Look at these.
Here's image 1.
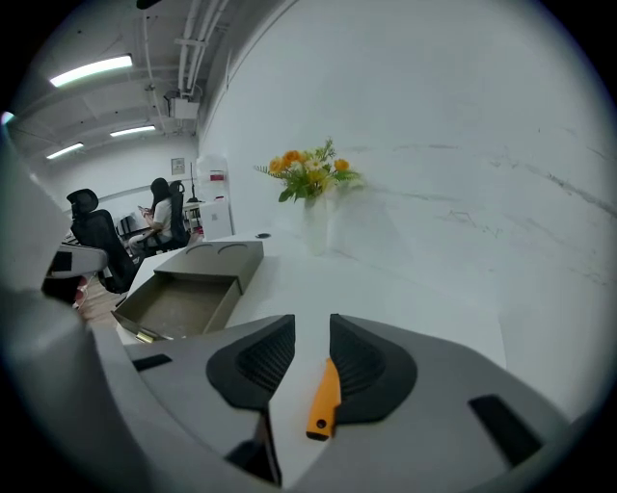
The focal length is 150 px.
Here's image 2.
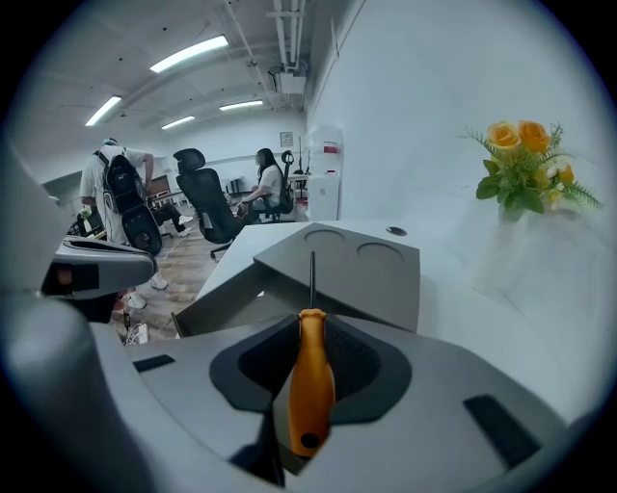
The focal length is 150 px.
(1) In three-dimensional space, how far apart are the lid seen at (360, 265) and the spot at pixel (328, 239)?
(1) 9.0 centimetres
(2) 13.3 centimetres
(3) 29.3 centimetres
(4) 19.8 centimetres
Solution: 1
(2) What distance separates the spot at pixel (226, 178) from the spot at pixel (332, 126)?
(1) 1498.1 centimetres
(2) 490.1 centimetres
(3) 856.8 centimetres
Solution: 2
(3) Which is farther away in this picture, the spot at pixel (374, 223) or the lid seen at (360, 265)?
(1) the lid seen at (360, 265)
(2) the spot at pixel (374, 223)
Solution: 2
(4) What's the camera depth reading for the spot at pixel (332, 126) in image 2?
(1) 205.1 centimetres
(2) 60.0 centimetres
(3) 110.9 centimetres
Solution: 3
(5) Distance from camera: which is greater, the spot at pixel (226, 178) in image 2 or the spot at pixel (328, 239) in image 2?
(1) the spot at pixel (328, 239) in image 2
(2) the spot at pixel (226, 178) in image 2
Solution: 2
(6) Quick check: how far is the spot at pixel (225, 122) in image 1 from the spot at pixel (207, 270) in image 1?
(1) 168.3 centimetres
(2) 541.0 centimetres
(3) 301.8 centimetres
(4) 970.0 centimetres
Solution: 1
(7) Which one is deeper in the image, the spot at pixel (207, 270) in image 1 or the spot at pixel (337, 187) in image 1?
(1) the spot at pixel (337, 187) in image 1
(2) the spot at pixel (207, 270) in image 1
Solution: 1
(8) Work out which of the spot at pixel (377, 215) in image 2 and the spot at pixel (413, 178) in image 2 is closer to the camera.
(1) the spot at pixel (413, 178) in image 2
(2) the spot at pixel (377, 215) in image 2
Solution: 1
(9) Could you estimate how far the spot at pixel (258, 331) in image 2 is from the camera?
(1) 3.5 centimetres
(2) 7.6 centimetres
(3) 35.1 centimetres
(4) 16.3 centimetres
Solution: 2
